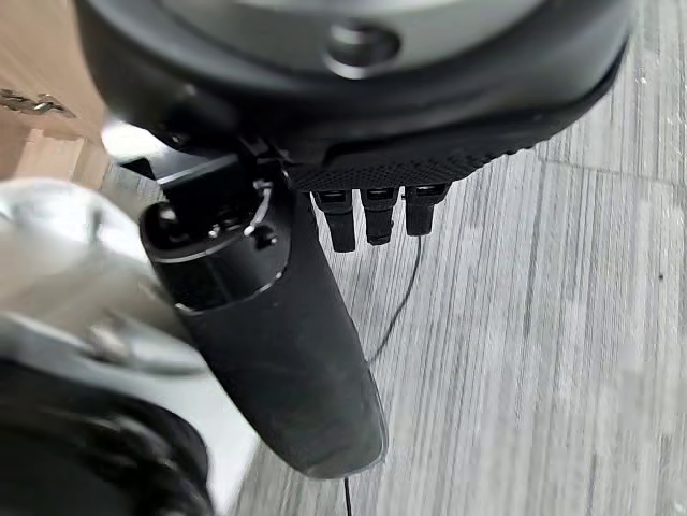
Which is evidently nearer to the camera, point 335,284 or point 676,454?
point 335,284

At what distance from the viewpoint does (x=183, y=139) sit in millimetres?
60

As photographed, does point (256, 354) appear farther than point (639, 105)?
No

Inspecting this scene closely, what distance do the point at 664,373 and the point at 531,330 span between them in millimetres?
248

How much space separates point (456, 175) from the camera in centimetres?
7.8

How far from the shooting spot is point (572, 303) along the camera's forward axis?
2.019 feet

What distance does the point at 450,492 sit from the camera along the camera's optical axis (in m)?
0.568

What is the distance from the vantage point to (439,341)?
2.015 feet

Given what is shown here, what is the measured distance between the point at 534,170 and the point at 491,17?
0.738m

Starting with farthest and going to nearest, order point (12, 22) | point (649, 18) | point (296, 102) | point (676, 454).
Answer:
1. point (649, 18)
2. point (676, 454)
3. point (12, 22)
4. point (296, 102)

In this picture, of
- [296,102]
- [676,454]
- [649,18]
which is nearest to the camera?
[296,102]

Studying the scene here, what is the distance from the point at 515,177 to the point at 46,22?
2.458 feet

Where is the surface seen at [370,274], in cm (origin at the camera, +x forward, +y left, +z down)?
(64.2, -5.7, 1.2)

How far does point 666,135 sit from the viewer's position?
0.661 m

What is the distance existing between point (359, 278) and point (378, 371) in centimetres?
17.8

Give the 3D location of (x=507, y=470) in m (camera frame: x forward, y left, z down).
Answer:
(0.572, -0.290, 0.353)

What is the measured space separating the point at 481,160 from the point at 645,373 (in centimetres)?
77.0

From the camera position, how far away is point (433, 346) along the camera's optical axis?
613 mm

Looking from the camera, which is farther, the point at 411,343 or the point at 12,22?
the point at 411,343

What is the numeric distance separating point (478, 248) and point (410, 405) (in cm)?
32.6

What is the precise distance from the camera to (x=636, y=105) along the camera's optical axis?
2.212 ft

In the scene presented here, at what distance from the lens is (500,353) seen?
0.606m

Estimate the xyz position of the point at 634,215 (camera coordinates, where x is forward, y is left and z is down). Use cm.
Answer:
(63.6, -57.4, -10.4)
